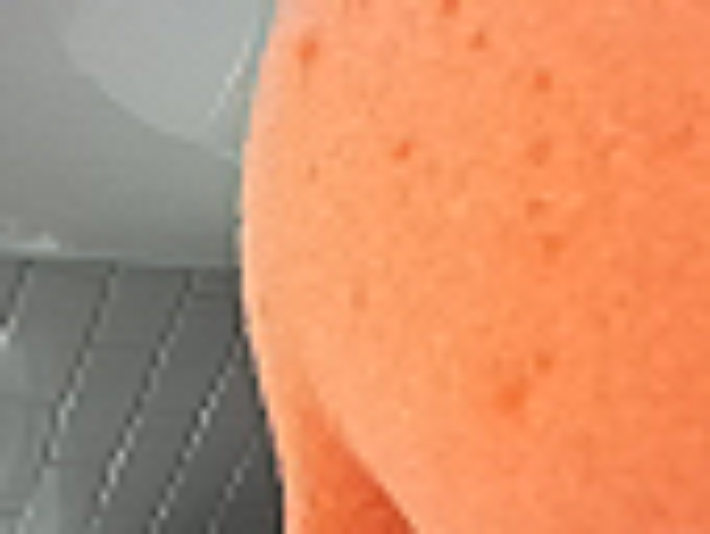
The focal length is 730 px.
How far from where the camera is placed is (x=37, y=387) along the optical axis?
799 mm

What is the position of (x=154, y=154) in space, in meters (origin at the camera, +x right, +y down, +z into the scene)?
(-0.138, -0.078, 0.519)

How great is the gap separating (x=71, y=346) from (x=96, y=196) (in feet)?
1.057

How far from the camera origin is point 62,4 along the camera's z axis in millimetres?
456

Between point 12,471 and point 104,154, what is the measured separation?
49.4cm

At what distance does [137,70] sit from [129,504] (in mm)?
631

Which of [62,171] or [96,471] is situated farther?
[96,471]

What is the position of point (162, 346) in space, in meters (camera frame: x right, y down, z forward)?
(-0.214, 0.090, 0.838)

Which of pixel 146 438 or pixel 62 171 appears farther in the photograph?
pixel 146 438

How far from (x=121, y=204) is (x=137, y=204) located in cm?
1.1

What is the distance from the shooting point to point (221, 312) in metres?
0.849

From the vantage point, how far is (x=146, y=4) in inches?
18.57

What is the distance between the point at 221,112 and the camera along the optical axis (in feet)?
1.694

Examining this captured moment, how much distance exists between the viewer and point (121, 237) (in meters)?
0.553

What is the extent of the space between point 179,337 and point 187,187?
0.339 metres

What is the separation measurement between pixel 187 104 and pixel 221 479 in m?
0.614

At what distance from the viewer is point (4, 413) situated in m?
0.797

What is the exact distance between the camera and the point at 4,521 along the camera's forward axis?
864mm

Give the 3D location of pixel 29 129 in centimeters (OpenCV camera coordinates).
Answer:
(-20.7, -8.8, 48.3)

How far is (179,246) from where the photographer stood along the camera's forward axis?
0.575 m
